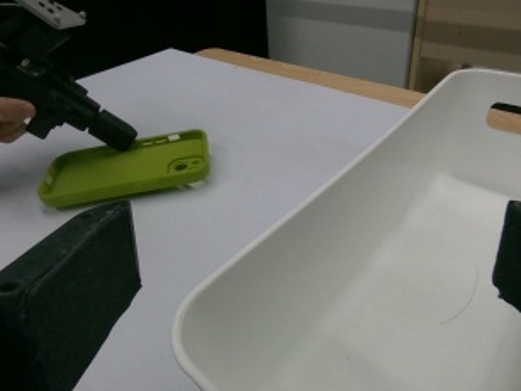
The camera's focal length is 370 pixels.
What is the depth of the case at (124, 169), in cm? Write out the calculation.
Physical span: about 15.2 cm
Opposite edges: (40, 184), (207, 155)
Span in the image = sqrt((207 - 40)^2 + (184 - 155)^2) = 169 px
Distance = focal length * physical span / span in the image = 370 * 15.2 / 169 = 33.3 cm
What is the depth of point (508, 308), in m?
0.21
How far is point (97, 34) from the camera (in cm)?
108.5
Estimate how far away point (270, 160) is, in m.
0.37
